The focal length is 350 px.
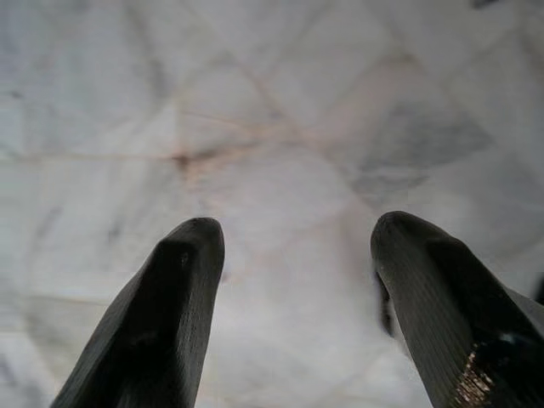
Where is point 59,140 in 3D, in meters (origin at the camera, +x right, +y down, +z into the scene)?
(-0.517, -0.151, 0.827)

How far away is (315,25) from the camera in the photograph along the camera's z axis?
0.80m

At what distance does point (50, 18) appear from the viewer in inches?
33.61

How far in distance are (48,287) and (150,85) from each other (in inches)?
21.00

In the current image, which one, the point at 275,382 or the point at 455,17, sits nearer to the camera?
the point at 275,382

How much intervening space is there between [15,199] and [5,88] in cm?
28.2

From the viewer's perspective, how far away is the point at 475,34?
0.81 meters

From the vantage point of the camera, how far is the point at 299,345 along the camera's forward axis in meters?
0.67

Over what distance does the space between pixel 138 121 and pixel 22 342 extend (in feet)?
1.96

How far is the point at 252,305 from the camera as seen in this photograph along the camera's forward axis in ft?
2.28

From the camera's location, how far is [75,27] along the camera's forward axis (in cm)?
84.1

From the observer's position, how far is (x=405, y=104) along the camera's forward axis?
2.600 ft

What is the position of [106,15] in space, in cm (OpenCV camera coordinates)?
(-40.6, -45.3, 83.1)

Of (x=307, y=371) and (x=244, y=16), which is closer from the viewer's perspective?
(x=307, y=371)

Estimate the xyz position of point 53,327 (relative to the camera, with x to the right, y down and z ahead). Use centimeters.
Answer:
(-51.9, 29.2, 80.8)

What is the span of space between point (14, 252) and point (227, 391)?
611 millimetres

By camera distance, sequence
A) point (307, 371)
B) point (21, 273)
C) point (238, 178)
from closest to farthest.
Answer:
point (307, 371) < point (238, 178) < point (21, 273)

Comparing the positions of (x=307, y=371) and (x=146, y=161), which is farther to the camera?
(x=146, y=161)

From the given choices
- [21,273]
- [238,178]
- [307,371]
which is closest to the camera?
[307,371]

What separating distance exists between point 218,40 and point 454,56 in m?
0.55

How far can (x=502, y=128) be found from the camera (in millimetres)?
802

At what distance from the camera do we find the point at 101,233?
0.79m

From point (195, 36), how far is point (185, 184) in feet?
1.14
